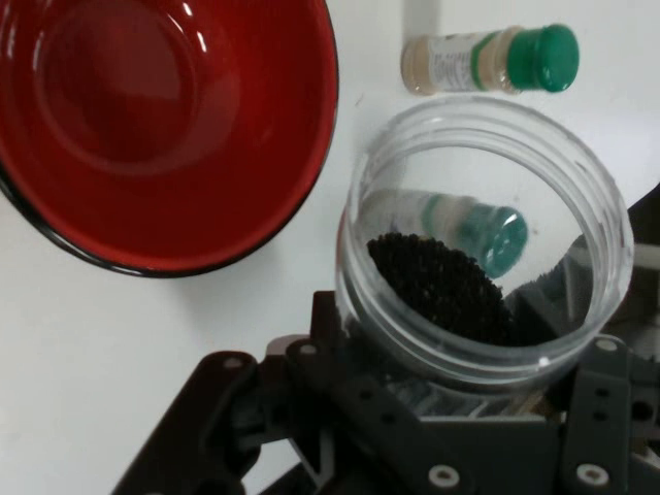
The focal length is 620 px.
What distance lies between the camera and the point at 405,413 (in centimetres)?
10.8

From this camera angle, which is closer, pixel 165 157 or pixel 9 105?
pixel 9 105

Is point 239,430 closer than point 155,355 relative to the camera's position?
Yes

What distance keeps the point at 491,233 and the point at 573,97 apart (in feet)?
0.955

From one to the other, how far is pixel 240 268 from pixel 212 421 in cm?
23.6

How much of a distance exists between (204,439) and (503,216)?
254 mm

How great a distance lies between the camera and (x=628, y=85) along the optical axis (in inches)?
24.48

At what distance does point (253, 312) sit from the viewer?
36.1cm

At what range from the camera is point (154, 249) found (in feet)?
0.822

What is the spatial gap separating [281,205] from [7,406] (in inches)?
5.96

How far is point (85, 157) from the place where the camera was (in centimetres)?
27.6

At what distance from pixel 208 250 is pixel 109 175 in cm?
6.1

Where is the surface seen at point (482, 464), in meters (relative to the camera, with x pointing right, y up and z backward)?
(0.025, -0.036, -0.105)

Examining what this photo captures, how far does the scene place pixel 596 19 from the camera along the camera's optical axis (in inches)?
22.07

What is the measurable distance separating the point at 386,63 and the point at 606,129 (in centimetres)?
31.4

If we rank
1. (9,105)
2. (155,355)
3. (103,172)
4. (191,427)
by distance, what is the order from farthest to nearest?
(155,355), (103,172), (9,105), (191,427)

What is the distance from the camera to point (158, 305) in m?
0.321

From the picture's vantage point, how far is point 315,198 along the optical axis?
376 mm

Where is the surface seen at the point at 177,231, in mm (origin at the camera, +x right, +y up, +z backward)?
(-66, 6, -270)

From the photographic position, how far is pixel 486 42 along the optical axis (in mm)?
360

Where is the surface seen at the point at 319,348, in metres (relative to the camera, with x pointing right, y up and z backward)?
(-0.003, -0.023, -0.142)

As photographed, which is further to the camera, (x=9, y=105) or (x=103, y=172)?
(x=103, y=172)

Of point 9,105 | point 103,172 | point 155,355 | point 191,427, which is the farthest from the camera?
point 155,355
